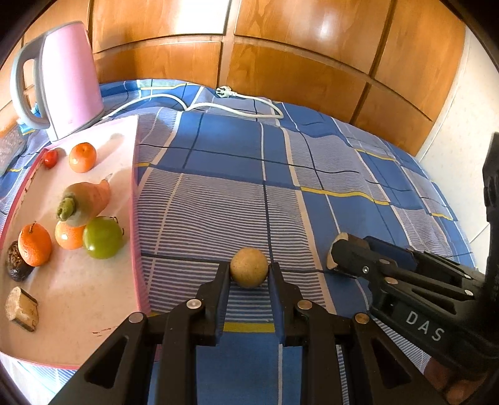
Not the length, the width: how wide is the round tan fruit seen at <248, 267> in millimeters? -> 24 mm
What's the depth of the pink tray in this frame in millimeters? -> 97 mm
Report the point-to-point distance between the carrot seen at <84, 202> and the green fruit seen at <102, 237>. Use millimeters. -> 31 mm
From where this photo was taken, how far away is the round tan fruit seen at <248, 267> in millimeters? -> 111 mm
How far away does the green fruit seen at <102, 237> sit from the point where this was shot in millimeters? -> 105 mm
